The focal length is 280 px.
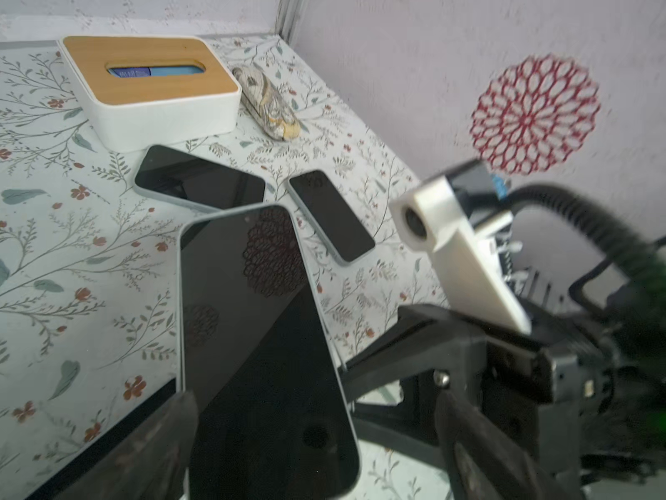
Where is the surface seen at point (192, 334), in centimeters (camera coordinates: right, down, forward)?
(-7.2, 4.0, 14.0)

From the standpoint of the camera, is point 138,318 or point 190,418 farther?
point 138,318

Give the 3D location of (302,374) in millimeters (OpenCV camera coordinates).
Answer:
(-15, 56, 135)

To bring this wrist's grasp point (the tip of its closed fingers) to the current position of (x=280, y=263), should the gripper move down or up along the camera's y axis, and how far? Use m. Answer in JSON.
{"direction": "up", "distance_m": 0.042}

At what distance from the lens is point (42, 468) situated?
18.4 cm

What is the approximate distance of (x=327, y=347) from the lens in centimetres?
14.1

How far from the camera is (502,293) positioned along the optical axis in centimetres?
14.0

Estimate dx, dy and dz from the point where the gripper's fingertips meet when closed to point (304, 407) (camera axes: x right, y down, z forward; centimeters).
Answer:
(-0.9, 1.8, 3.4)

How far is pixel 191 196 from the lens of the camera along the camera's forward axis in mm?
326

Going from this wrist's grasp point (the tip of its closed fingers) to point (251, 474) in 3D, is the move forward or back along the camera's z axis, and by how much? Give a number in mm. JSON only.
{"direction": "forward", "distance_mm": 21}

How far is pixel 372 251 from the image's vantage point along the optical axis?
418mm

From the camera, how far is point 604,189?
463 millimetres

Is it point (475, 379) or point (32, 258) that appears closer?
point (475, 379)

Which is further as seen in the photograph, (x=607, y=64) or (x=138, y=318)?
(x=607, y=64)

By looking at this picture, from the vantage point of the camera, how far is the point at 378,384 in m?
0.141

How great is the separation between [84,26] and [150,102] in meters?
0.254

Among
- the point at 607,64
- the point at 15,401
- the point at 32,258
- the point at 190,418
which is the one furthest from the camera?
the point at 607,64

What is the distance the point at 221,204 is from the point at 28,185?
181 mm

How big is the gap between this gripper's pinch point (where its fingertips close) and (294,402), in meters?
0.040

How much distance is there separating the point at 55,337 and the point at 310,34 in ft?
2.419

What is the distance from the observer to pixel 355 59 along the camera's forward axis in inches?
24.82

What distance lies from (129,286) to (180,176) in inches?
5.39

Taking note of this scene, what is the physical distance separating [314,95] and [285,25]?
23.3cm

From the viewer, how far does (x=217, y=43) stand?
0.530m

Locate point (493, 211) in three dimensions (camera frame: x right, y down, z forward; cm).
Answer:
(8.0, -1.8, 14.4)

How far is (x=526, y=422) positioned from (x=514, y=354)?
0.086ft

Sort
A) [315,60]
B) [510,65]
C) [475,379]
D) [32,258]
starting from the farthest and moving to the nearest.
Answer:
[315,60] > [510,65] > [32,258] > [475,379]
